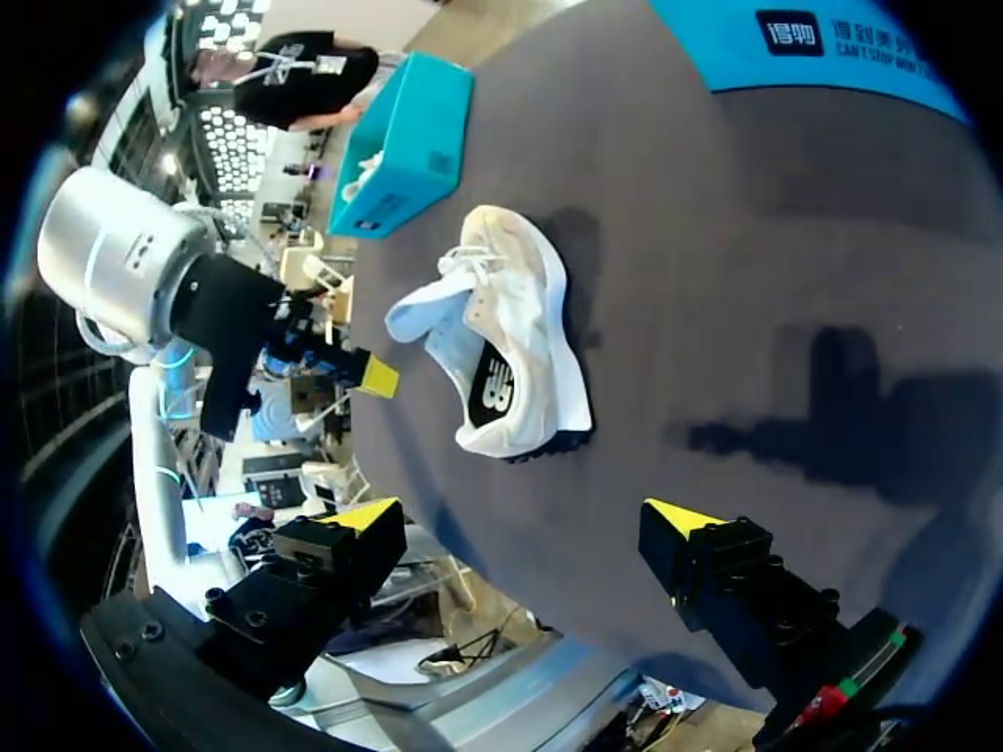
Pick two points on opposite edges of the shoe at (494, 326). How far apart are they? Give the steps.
Real span ≈ 23.8 cm
Endpoints: (448, 252), (567, 444)
Apparent span = sqrt((567 - 448)^2 + (444 - 252)^2) = 226 px
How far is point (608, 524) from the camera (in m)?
0.311
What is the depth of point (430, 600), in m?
2.409
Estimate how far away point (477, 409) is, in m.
0.311
